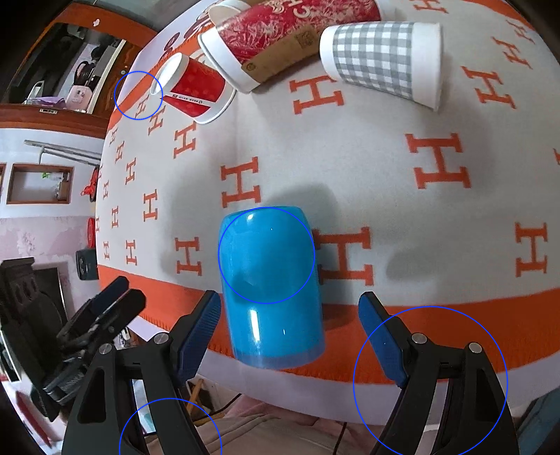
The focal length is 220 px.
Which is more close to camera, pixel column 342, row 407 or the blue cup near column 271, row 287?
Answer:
Closer: the blue cup near column 271, row 287
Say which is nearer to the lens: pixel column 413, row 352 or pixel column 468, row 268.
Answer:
Pixel column 413, row 352, it seems.
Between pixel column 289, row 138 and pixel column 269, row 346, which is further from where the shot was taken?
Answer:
It would be pixel column 289, row 138.
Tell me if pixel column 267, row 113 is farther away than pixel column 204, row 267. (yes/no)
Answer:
no
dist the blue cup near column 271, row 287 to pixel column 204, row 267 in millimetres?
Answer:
Somewhere around 130 millimeters.
